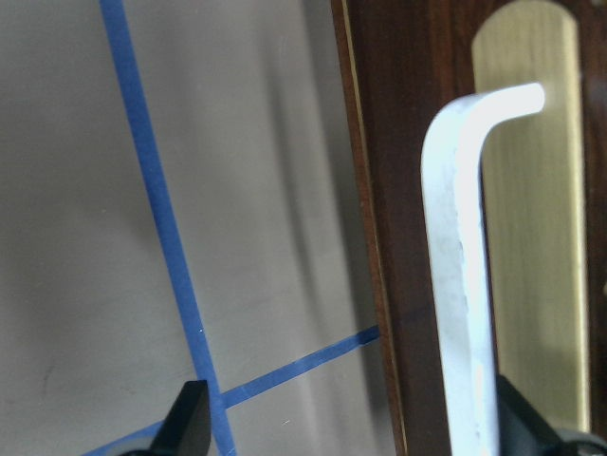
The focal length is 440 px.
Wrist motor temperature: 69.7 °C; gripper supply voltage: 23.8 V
### How far away from the viewer does the whitish handle at <460, 285> sit, in mm? Use a full sentence.
Looking through the camera, the whitish handle at <460, 285> is about 128 millimetres away.

### The point at <499, 427> further away than the point at <131, 56>? (yes/no)
No.

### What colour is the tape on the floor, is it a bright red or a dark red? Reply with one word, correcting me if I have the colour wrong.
Blue

### Which object, the point at <99, 251> or the point at <579, 62>, has more distance to the camera? Use a full sentence.
Between the point at <99, 251> and the point at <579, 62>, the greater distance from the camera belongs to the point at <99, 251>.

### Give the depth of the point at <109, 219> relative to the camera. In mm, please. Use a full sentence.
The point at <109, 219> has a depth from the camera of 212 millimetres.

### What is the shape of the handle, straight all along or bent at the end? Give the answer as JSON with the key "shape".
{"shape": "bent at the end"}

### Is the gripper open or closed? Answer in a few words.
It is open.

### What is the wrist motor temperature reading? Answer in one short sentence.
The wrist motor temperature is 69.7 °C.

